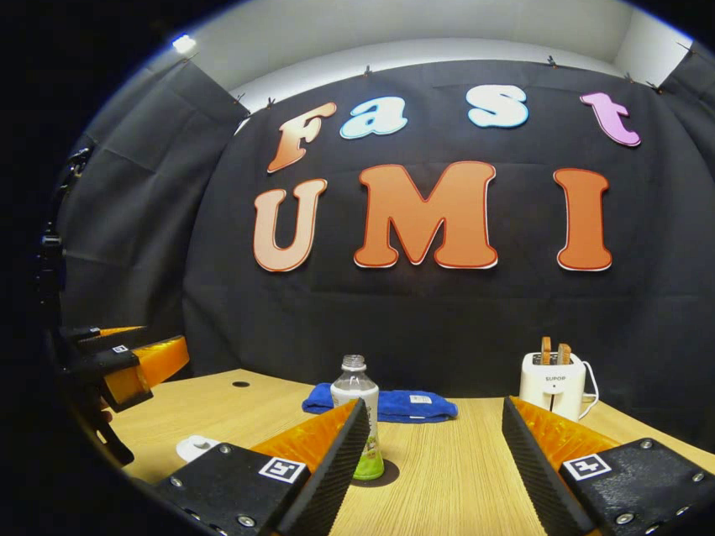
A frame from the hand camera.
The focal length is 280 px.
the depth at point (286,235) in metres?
Looking through the camera, point (286,235) is about 0.831 m away.
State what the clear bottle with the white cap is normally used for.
Holding a drink.
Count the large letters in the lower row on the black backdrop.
Three letters.
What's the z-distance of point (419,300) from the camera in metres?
The distance from the camera to point (419,300) is 0.627 m.
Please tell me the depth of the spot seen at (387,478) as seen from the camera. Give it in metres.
The spot seen at (387,478) appears at a camera distance of 0.267 m.
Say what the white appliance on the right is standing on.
The white appliance is standing on the wooden table.
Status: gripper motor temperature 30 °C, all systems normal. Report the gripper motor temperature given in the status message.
The gripper motor temperature is 30 °C.
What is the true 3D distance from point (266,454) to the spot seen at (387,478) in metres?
A string stretched from point (266,454) to the spot seen at (387,478) would measure 0.324 m.
